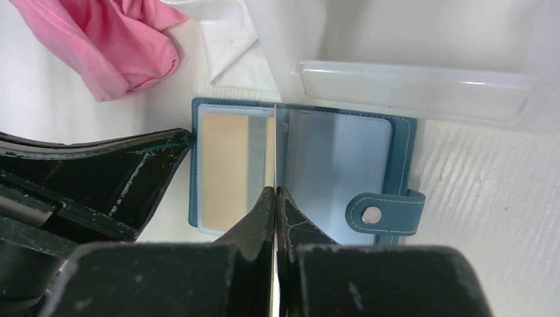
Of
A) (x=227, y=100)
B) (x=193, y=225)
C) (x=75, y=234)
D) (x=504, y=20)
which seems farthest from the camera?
(x=193, y=225)

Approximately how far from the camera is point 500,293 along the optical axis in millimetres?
156

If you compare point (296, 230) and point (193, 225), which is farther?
point (193, 225)

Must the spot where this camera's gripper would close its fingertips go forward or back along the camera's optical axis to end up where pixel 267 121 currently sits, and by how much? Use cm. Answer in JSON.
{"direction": "forward", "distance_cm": 4.5}

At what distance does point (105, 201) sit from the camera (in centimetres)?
17.6

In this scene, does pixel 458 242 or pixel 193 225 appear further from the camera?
pixel 193 225

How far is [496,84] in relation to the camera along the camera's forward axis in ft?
0.350

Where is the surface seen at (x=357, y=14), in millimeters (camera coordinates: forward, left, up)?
(162, -45, 82)

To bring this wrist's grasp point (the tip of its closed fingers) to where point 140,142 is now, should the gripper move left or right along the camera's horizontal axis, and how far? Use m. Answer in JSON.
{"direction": "left", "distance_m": 0.091}

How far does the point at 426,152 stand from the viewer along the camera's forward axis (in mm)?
160

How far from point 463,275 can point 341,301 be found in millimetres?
14

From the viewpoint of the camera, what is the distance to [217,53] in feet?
0.630

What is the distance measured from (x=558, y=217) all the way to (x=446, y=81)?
0.097 m

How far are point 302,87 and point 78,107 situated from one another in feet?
0.837

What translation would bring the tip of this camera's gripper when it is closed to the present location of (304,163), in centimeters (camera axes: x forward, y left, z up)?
(3.9, -1.8, 1.4)

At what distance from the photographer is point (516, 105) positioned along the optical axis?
108 mm

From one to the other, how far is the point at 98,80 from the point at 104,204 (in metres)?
0.098

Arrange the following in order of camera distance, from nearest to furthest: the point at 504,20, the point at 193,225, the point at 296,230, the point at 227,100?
the point at 296,230 < the point at 504,20 < the point at 227,100 < the point at 193,225

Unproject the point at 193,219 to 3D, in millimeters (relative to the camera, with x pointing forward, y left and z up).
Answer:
(236, 71, -50)

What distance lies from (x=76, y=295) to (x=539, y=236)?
0.195 meters

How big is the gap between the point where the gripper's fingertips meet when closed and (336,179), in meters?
0.051

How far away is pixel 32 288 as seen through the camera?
16.0 cm

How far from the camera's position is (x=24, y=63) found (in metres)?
0.310

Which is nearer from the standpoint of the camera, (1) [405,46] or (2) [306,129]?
(1) [405,46]

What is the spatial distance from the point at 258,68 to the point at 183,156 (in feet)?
0.285

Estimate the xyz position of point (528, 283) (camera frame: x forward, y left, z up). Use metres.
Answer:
(0.150, -0.132, -0.066)

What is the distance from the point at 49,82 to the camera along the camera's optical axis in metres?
0.297
